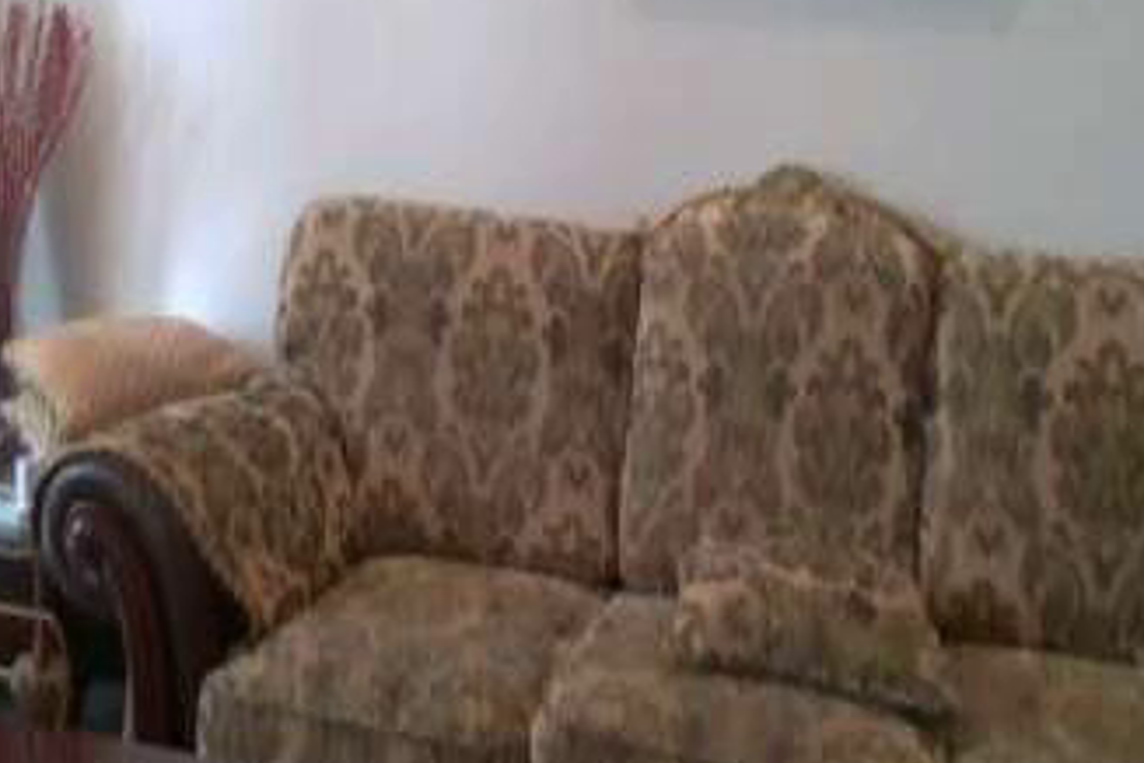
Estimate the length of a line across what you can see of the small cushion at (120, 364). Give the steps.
True size ≈ 44.8 cm
Edge pixels: (7, 403), (212, 333)
Size in the image = √((212 - 7)² + (403 - 333)²) = 217 px
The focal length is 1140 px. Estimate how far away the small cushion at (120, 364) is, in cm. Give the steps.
Depth = focal length × true size / size in the image = 1140 × 44.8 / 217 = 235.4 cm
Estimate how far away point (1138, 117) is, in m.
2.165
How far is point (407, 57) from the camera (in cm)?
253.6
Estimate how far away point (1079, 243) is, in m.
2.218
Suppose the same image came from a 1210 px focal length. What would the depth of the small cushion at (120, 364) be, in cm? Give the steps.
Depth = focal length × true size / size in the image = 1210 × 44.8 / 217 = 249.8 cm
